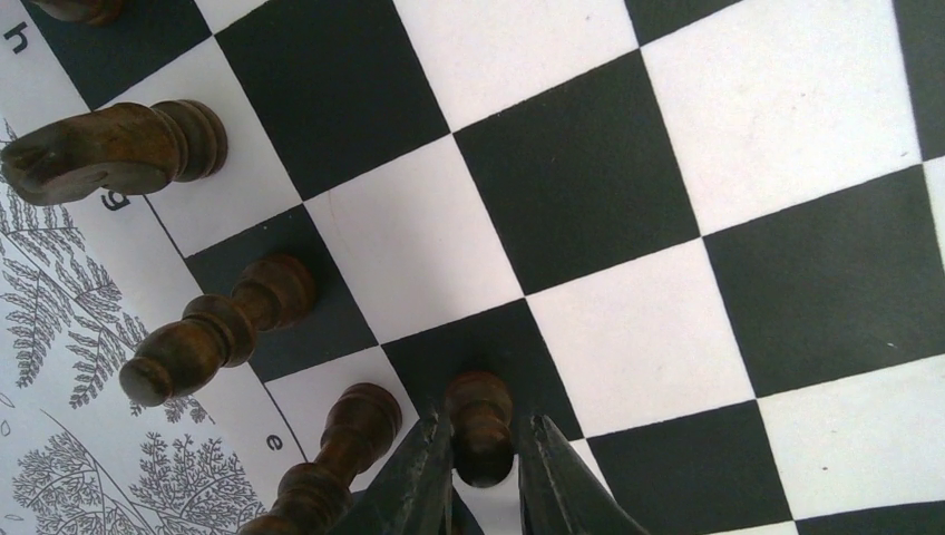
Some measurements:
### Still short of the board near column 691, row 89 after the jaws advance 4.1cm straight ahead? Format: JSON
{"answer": false}

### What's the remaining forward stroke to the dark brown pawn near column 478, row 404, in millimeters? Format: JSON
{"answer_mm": 7}

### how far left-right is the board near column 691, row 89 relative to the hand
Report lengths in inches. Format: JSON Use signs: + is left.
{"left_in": -1.4}

